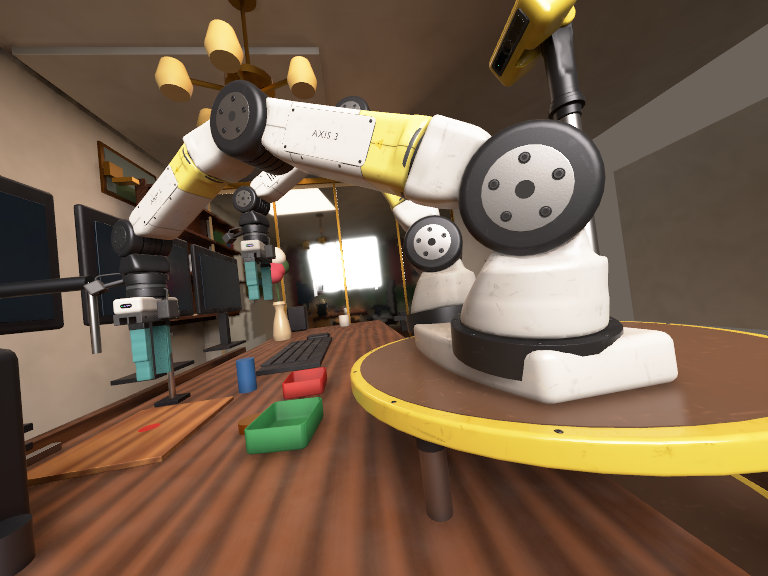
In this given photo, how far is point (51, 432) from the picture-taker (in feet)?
2.818

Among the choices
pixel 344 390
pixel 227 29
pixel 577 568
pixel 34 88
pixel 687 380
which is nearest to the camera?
pixel 577 568

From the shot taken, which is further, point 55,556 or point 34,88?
point 34,88

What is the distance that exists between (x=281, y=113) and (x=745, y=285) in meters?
5.955

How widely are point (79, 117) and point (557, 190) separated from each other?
3.498 meters

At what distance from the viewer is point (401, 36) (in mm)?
1947

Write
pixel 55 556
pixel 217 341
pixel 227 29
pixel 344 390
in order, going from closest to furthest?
pixel 55 556, pixel 344 390, pixel 227 29, pixel 217 341

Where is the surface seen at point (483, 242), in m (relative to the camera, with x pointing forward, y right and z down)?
(0.267, 0.098, -0.045)

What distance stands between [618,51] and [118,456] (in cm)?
381.6

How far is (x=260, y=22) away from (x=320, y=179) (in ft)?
6.137

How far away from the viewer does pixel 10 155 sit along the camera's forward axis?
169.5 centimetres

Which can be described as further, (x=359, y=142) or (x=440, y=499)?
(x=359, y=142)

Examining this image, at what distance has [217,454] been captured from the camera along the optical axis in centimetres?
44.7

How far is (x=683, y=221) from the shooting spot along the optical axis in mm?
4224

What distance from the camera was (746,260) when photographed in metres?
3.607

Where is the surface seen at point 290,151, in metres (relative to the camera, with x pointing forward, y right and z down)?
(0.358, -0.123, -0.179)

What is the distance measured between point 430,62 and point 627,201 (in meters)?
4.979

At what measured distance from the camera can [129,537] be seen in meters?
0.294

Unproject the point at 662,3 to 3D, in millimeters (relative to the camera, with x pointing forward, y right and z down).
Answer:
(1927, 1969, -2011)

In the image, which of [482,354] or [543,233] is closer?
[543,233]

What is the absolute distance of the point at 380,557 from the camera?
239mm

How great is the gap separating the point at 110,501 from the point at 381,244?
3.445 m

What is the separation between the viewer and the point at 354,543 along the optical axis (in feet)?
0.838
